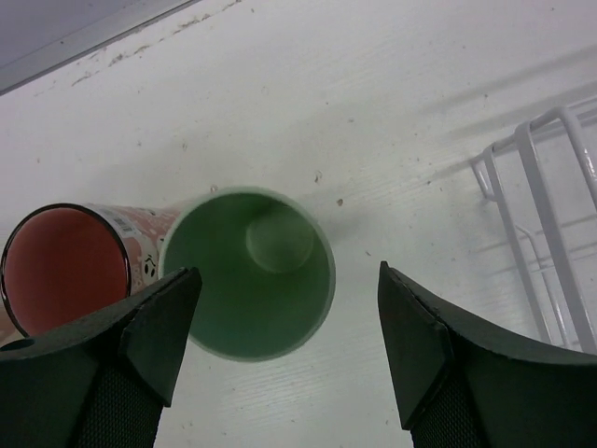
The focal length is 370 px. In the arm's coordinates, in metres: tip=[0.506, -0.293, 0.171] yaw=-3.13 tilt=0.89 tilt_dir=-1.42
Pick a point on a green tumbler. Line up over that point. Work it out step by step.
Green tumbler: pixel (259, 252)
Spot straight below the gripper: (317, 267)
Error right in the image ≈ -0.053 m
Error up in the image ≈ 0.010 m
Image right, in the arm's axes = (cos(yaw), sin(yaw)) = (cos(-3.13), sin(-3.13)) = (-1.000, -0.012)
Image up, in the arm's axes = (-sin(yaw), cos(yaw)) = (0.012, -1.000)
Move = error right × image right + error up × image up = -0.053 × (-1.000, -0.012) + 0.010 × (0.012, -1.000) = (0.053, -0.009) m
Goal = tip + move = (0.506, -0.293) + (0.053, -0.009) = (0.559, -0.302) m
Length of the move = √(0.053² + (-0.009)²) = 0.054 m
Lined up before moving (within 0.02 m)? 0.054 ≥ 0.02, so no
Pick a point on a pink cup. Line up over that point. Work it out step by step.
Pink cup: pixel (76, 259)
Spot straight below the gripper: (317, 267)
Error right in the image ≈ -0.155 m
Error up in the image ≈ 0.007 m
Image right, in the arm's axes = (cos(yaw), sin(yaw)) = (cos(-3.13), sin(-3.13)) = (-1.000, -0.012)
Image up, in the arm's axes = (-sin(yaw), cos(yaw)) = (0.012, -1.000)
Move = error right × image right + error up × image up = -0.155 × (-1.000, -0.012) + 0.007 × (0.012, -1.000) = (0.155, -0.005) m
Goal = tip + move = (0.506, -0.293) + (0.155, -0.005) = (0.661, -0.298) m
Length of the move = √(0.155² + (-0.005)²) = 0.155 m
Lined up before moving (within 0.02 m)? 0.155 ≥ 0.02, so no
